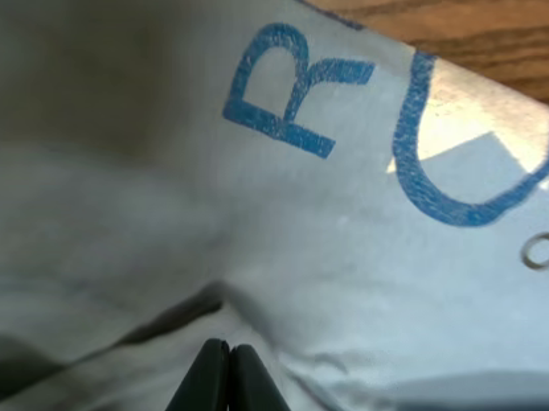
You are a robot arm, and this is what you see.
In this image, the depth of the surface at (282, 163) is roughly 12.1 centimetres.
Given the surface at (439, 364) and the surface at (101, 87), the farther one from the lens is the surface at (439, 364).
The segment joining the surface at (282, 163) and the surface at (160, 231) has a length of 4.0 centimetres.
